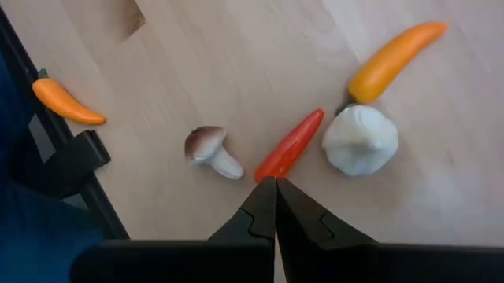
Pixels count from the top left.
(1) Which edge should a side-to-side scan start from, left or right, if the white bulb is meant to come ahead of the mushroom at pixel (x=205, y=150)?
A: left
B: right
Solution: B: right
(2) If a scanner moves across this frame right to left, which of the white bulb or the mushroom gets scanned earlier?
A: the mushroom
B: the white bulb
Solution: B: the white bulb
